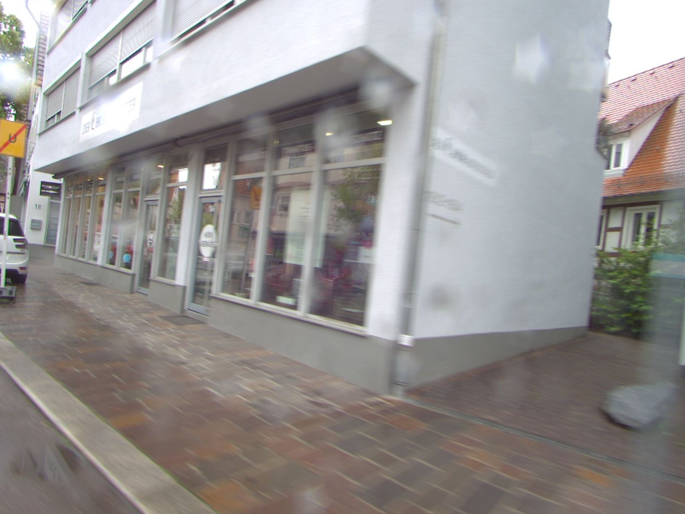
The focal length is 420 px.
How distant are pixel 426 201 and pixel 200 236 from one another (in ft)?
16.1

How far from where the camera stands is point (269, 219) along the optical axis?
21.9 feet

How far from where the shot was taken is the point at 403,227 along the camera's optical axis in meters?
4.80

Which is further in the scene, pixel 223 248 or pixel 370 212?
pixel 223 248

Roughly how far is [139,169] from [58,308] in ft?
17.4

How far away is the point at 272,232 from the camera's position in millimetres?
6834

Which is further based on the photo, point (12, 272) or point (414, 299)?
point (12, 272)

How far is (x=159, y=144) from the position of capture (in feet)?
29.1

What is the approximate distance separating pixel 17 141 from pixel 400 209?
24.4 feet

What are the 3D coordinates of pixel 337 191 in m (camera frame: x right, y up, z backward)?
(-0.14, 1.57, -10.63)

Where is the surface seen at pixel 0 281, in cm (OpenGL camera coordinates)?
(-861, -58, -1031)

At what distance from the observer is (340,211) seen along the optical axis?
1146cm

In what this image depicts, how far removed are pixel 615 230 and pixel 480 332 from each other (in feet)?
36.4

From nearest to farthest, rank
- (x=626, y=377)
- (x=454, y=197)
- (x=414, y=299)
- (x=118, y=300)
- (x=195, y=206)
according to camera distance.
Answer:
(x=414, y=299)
(x=454, y=197)
(x=626, y=377)
(x=195, y=206)
(x=118, y=300)

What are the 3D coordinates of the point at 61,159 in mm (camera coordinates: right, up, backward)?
(-7977, 2670, -11801)

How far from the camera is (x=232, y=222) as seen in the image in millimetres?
7505

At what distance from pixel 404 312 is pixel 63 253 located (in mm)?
15029

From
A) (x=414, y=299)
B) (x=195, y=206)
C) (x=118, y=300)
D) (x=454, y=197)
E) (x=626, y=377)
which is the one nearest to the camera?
(x=414, y=299)

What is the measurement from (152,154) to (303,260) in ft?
16.2

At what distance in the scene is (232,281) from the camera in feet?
29.6

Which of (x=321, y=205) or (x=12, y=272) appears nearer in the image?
(x=321, y=205)

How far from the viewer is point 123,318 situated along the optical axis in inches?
284

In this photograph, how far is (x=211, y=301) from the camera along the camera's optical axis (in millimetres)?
7674
